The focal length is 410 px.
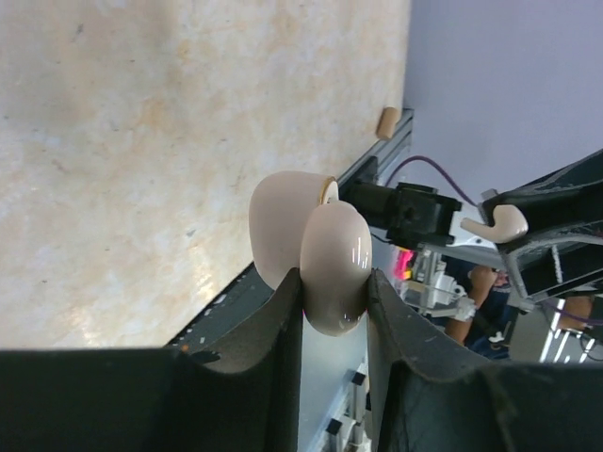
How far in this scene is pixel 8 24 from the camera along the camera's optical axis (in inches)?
7.55

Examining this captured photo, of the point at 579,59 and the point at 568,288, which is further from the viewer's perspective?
the point at 579,59

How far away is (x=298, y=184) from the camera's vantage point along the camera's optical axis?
5.69 inches

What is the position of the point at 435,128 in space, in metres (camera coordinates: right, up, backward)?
(0.270, 0.196, -0.796)

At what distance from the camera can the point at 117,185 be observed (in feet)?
0.858

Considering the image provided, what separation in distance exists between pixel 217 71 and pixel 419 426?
303 millimetres

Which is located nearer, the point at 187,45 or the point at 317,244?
the point at 317,244

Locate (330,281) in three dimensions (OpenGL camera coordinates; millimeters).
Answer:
(9, -17, -125)

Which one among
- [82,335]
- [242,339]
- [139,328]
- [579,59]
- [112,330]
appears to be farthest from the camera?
[579,59]

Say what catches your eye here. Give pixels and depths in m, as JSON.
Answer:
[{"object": "small cream plastic earbud", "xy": [497, 224], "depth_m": 0.184}]

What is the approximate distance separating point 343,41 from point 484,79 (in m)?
0.357

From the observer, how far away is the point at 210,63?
303 mm

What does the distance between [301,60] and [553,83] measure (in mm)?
490

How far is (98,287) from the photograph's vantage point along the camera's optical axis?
10.58 inches

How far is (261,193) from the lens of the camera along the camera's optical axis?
148 mm

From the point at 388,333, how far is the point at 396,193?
492 millimetres

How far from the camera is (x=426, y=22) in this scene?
0.697 meters

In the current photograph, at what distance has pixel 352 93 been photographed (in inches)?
21.22
